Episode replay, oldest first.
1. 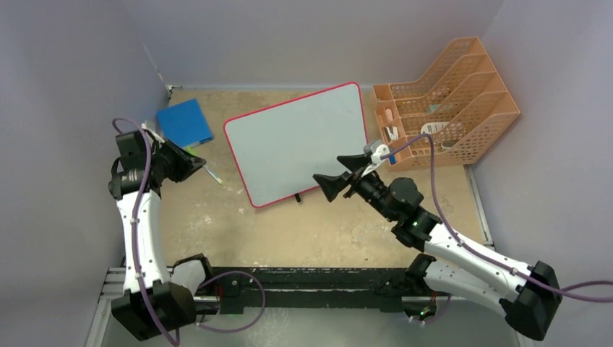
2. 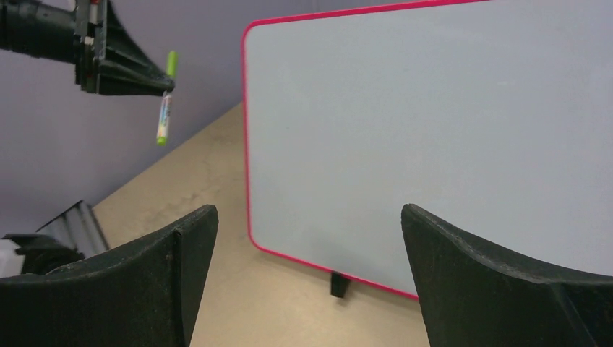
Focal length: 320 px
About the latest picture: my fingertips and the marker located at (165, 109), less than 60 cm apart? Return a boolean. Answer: true
